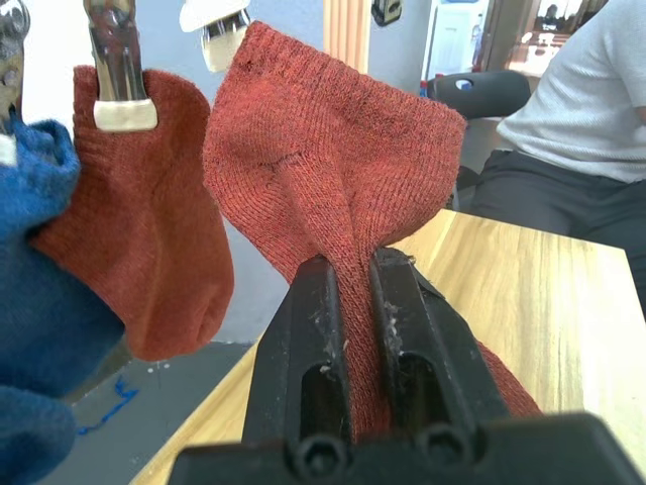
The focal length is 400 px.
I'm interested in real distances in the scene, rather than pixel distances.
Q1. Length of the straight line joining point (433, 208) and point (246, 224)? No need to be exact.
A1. 49 mm.

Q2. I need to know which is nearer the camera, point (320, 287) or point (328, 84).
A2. Point (320, 287).

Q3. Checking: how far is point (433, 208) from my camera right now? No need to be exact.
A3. 104 mm.

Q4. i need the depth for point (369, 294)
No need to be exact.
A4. 89 mm.

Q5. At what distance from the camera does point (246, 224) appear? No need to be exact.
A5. 107 mm.

